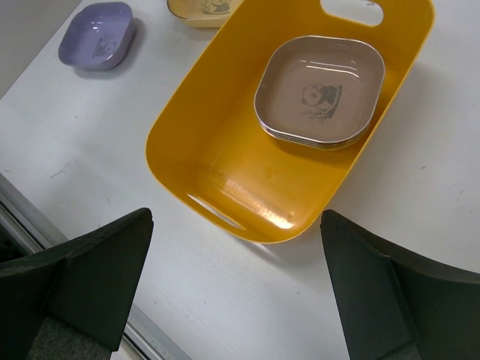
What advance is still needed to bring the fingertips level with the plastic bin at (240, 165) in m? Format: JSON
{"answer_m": 0.193}
